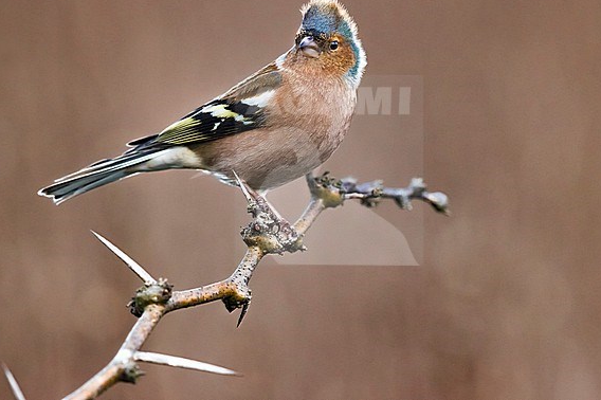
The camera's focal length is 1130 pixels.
The image puts the male chaffinch seen at <255, 116> at a depth of 477mm.
A string stretched from the male chaffinch seen at <255, 116> to the spot at <274, 165> would measure 25mm.
Measured from the camera, the spot at <357, 74> is 458mm away.
The spot at <274, 165> has a depth from the camera of 467mm.
The depth of the spot at <295, 145> is 463mm.
From the viewpoint of this photo, the spot at <236, 104> is 477mm away.
The Euclidean distance from the spot at <236, 104> to the spot at <357, 74> measures 55mm.
